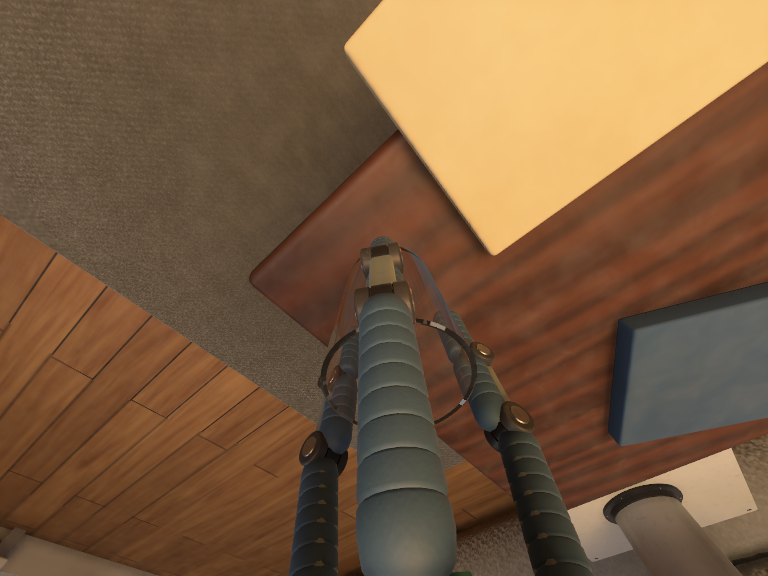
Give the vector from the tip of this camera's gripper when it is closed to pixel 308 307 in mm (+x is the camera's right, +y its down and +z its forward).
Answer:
(-93, 6, 139)

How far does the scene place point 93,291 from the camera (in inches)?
30.42

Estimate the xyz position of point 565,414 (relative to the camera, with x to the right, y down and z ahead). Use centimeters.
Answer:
(26.8, 18.7, 40.8)

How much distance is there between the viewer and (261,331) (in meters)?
0.826

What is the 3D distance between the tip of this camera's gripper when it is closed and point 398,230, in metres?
0.125

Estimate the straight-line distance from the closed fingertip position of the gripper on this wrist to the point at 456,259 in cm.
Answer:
14.3

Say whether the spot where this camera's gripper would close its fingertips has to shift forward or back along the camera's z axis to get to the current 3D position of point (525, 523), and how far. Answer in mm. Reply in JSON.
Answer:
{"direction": "back", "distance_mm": 86}

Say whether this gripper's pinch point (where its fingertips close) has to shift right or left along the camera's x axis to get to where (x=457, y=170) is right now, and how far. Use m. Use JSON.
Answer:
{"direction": "right", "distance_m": 0.054}

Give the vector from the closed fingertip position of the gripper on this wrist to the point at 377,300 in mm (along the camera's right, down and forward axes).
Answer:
(-9, -13, -96)

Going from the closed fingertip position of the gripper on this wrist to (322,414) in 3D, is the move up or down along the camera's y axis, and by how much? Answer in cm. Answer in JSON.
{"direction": "down", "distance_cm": 4.9}

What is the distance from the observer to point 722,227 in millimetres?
282

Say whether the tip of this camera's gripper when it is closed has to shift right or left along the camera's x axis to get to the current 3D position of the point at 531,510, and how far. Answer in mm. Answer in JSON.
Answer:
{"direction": "right", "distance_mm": 41}

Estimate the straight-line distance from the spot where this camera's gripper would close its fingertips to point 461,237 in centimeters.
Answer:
14.4

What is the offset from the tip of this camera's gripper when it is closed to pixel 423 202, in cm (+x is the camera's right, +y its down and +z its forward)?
(3.1, -9.8, 8.9)

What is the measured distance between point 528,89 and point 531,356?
0.291 metres

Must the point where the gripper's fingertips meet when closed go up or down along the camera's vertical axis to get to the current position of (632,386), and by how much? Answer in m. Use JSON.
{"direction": "down", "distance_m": 0.107}

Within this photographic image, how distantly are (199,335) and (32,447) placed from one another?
0.971 meters

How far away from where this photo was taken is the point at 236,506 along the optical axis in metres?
1.298

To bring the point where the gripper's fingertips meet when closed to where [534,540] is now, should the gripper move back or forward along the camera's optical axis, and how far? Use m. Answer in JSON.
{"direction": "back", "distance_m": 0.091}

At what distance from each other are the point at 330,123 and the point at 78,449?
154.4 cm
